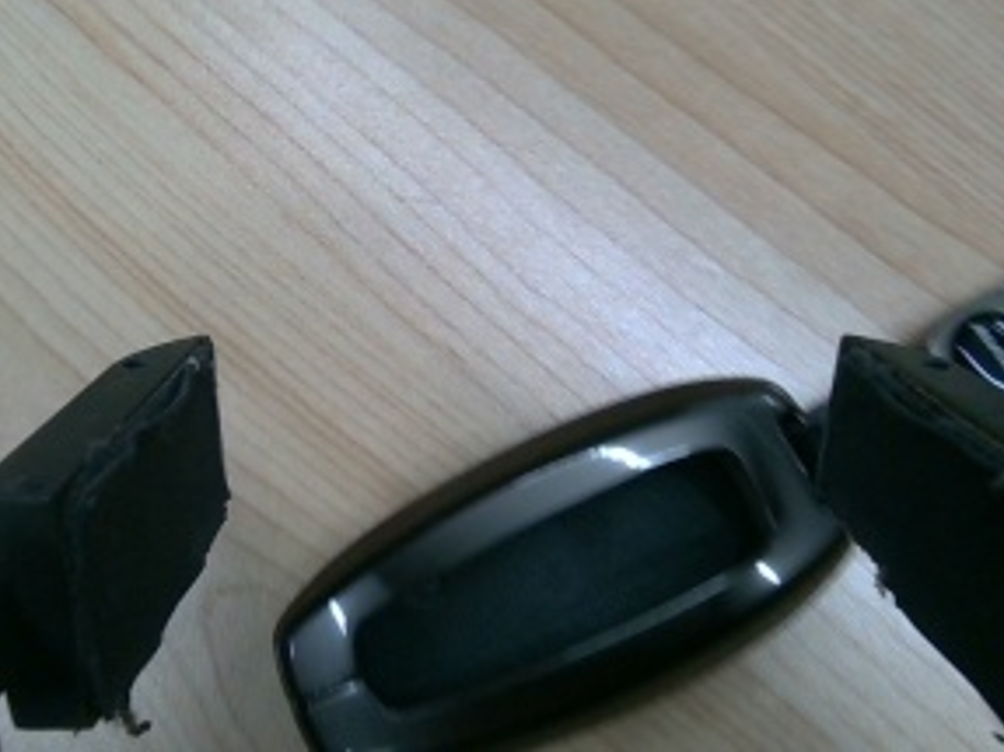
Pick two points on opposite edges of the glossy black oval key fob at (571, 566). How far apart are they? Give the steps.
True size ≈ 8.4 cm
Opposite edges: (290, 694), (803, 461)
Size in the image = sqrt((803 - 290)^2 + (694 - 461)^2) = 563 px
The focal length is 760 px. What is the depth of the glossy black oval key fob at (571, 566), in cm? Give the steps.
Distance = focal length * true size / size in the image = 760 * 8.4 / 563 = 11.3 cm
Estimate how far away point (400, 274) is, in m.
0.141
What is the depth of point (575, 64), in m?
0.149
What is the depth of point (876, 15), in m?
0.147
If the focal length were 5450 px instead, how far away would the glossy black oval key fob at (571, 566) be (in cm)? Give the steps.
Distance = focal length * true size / size in the image = 5450 * 8.4 / 563 = 81.3 cm
